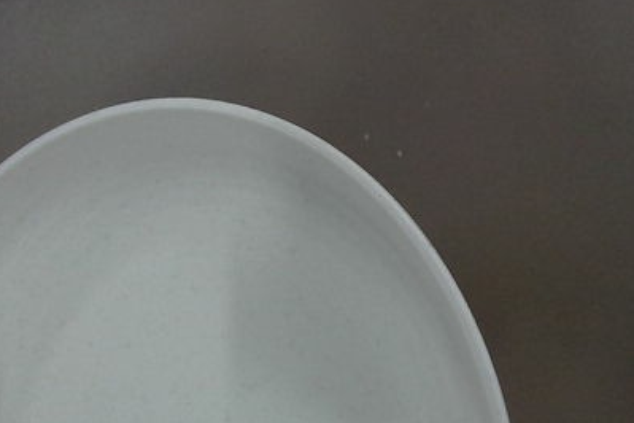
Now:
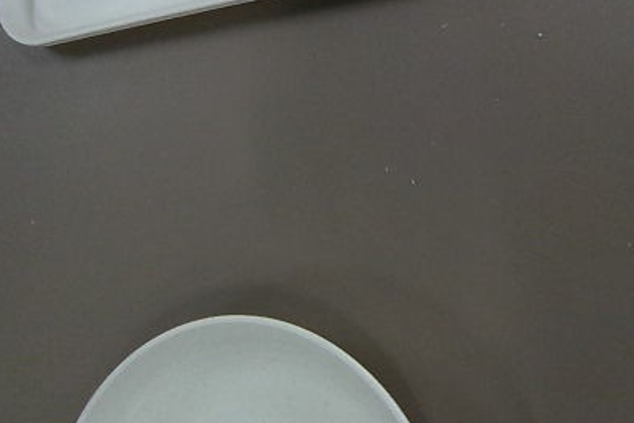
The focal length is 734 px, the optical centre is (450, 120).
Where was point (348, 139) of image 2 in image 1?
[320, 94]
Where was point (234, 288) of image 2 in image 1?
hidden
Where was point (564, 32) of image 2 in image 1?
out of view
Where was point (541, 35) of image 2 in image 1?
out of view
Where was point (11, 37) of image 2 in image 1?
out of view
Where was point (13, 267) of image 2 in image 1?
out of view
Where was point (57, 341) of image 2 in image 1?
out of view
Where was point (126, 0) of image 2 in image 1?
out of view
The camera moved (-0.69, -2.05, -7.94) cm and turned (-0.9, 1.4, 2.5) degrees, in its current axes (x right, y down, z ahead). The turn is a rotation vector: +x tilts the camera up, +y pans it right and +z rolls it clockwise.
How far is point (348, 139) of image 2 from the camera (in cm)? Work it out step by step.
In image 1: (320, 94)
Lens distortion: small
Without the rotation = (320, 94) rotated by (0.9, -1.4, -2.5) degrees = (300, 88)
Disparity in y = 88 − 139 = -51 px
Pixels from centre = 88 − 120 = -32 px
Depth = (focal length × move down − pixels from centre × move ahead) ÷ disparity = (734 × (-2.05) − (-32) × (-7.94)) ÷ (-51) = (-1504.7 − 254.08) ÷ (-51) = -1758.78 ÷ (-51) = 34.5 cm
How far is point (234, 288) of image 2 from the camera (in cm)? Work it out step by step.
In image 1: hidden, so can't triangulate
Depth by eye ≈ 35.9 cm
